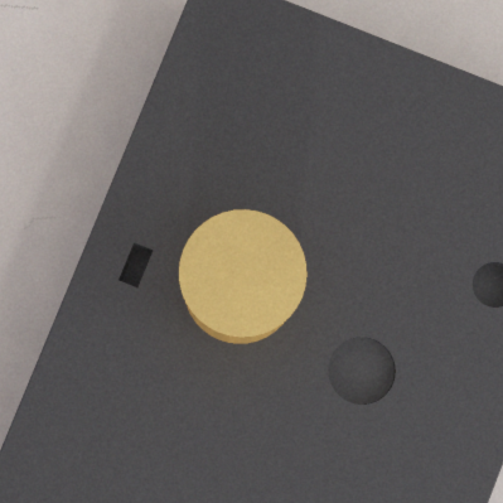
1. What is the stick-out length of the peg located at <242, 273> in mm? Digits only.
45
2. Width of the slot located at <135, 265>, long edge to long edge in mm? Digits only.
6
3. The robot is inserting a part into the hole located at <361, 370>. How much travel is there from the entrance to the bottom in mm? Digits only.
3
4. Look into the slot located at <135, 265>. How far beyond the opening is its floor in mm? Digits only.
11
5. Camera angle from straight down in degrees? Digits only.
6
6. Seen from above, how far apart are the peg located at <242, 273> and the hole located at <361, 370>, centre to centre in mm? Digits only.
40
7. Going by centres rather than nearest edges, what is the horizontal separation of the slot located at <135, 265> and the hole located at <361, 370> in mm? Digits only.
68
